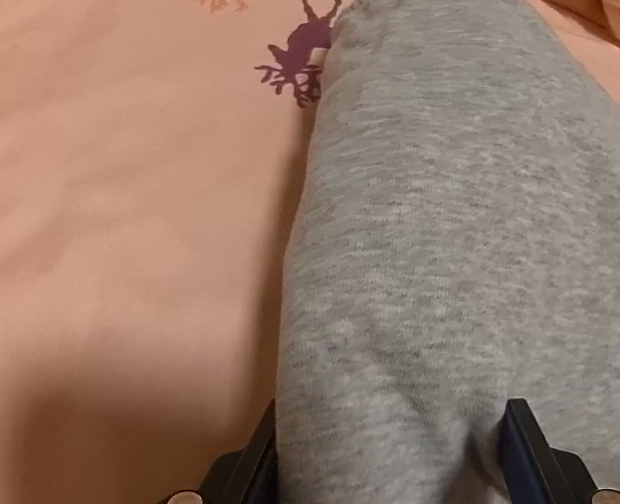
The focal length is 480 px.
The distance between the lens and pixel [422, 160] is five inches.
Seen from the camera, of pixel [85, 26] and pixel [111, 486] the further one is pixel [85, 26].
Pixel [407, 167] lies at roughly five inches from the camera.
Between pixel [30, 224] and pixel [585, 400], the one that comes first in depth is pixel [585, 400].
The straight-line distance between pixel [407, 167] and pixel [585, 400] is three inches.
From the lens, pixel [408, 151] is about five inches away.
distance from pixel [30, 224] to pixel [408, 151] is roughly five inches
The distance from pixel [111, 486] to pixel [85, 26] is eight inches.
